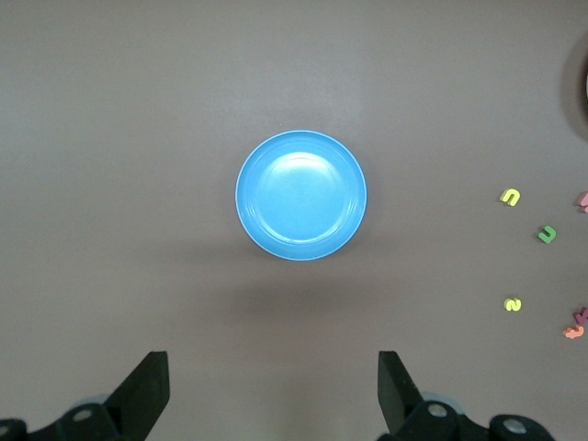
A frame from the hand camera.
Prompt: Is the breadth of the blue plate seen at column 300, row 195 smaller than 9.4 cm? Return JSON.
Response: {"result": false}

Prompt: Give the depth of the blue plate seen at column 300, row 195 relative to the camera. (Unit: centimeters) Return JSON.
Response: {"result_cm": 55.5}

